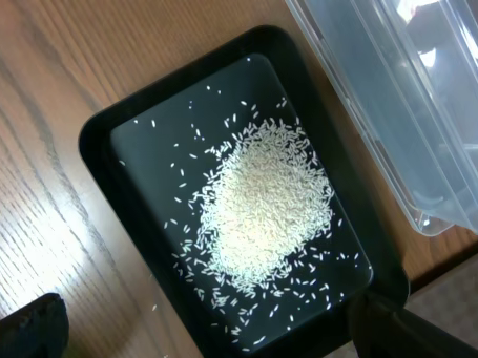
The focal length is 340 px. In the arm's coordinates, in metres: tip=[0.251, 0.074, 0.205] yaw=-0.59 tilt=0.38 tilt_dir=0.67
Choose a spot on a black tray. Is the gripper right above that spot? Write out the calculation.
Black tray: pixel (253, 69)
Where the gripper would land: (176, 203)
Offset right in the picture ≈ 0.067 m
Offset up in the picture ≈ 0.118 m
Picture right, in the arm's axes = (cos(yaw), sin(yaw)) = (cos(-0.59), sin(-0.59)) = (0.831, -0.556)
Picture up, in the arm's axes = (-sin(yaw), cos(yaw)) = (0.556, 0.831)
Move = offset right · picture right + offset up · picture up = 0.067 · (0.831, -0.556) + 0.118 · (0.556, 0.831) = (0.121, 0.061) m
Target = tip + move = (0.251, 0.074) + (0.121, 0.061) = (0.372, 0.135) m
Length of the move = √(0.121² + 0.061²) = 0.136 m
Lined up (within 0.02 m)? 0.136 ≥ 0.02, so no
